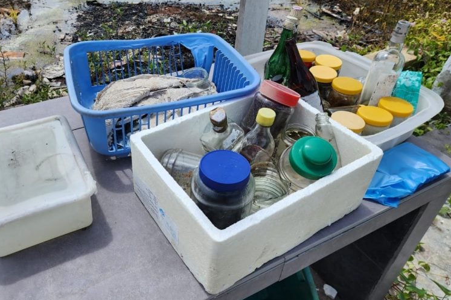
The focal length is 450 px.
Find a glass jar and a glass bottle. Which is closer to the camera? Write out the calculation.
Glass jar: at (223, 187), depth ≈ 61.4 cm
Glass bottle: at (385, 67), depth ≈ 90.4 cm
Compare the depths: 61.4 < 90.4
Closer to the camera: glass jar
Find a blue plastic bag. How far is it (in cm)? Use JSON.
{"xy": [403, 173], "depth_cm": 87.0}
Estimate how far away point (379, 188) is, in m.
0.837
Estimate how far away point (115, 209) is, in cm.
78.5
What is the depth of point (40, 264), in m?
0.697
